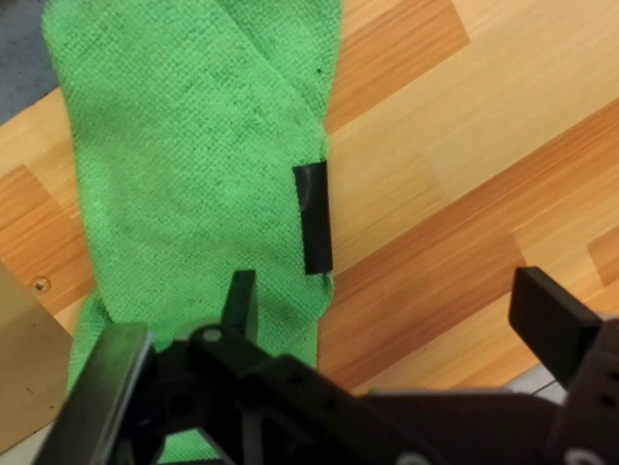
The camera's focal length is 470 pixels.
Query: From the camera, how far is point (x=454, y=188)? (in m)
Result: 0.223
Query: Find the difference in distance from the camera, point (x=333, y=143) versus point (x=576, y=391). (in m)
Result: 0.123
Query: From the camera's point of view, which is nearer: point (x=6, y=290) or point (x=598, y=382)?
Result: point (x=598, y=382)
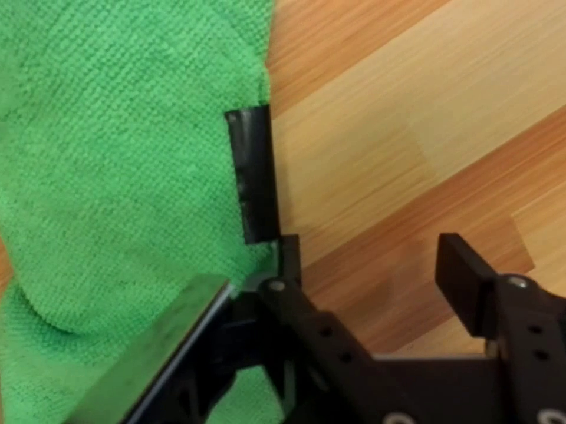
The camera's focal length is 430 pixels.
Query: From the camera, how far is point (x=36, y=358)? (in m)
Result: 0.175
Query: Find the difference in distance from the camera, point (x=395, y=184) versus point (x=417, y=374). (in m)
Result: 0.084
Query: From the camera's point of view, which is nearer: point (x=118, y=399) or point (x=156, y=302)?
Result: point (x=118, y=399)
